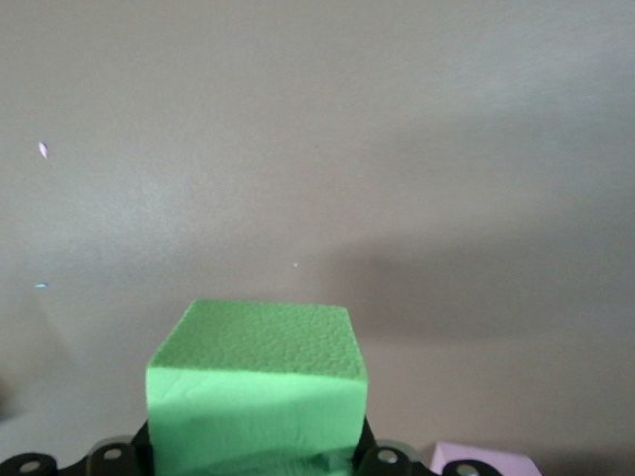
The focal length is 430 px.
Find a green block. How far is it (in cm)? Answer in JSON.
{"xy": [256, 385], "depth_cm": 11.2}
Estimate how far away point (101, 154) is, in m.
0.267
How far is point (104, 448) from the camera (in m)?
0.115
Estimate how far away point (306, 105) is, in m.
0.244
